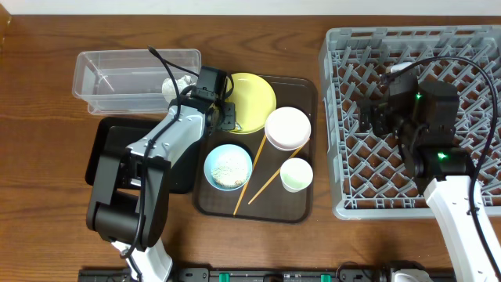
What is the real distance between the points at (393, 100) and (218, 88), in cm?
34.2
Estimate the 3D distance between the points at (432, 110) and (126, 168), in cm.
46.1
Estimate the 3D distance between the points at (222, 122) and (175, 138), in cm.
28.6
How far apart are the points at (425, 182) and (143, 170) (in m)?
0.41
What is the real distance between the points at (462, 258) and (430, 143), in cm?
18.5
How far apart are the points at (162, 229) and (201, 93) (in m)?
0.30
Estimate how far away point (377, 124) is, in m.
0.69
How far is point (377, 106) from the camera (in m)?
0.67
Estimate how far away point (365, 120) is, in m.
0.70
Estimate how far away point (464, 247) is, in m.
0.45
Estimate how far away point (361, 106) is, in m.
0.68
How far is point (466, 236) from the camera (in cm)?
45.6
